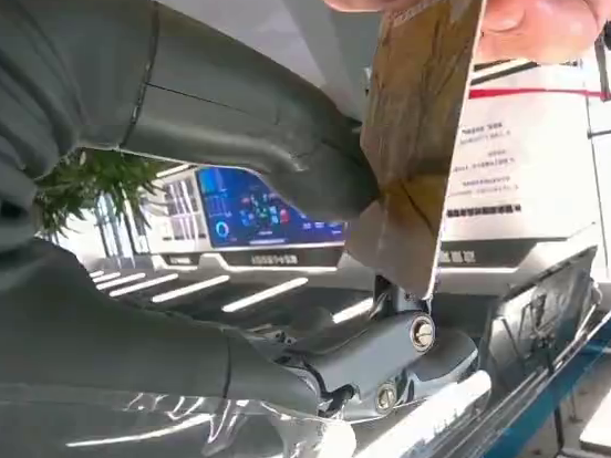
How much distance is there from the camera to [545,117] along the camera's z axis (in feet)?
16.379

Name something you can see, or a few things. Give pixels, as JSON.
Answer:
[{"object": "gold-brown card", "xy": [415, 132]}]

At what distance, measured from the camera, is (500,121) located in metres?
5.311

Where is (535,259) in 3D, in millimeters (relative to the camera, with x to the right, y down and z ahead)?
(2727, 361, 5372)

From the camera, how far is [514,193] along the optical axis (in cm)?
539.0

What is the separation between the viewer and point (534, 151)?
5135 mm

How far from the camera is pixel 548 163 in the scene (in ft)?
16.603

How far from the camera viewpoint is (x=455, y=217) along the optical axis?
237.28 inches

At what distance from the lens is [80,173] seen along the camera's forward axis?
2720mm

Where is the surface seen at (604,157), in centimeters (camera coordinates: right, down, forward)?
(369.4, -88.8, 546.7)

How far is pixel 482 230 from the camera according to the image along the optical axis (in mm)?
5787
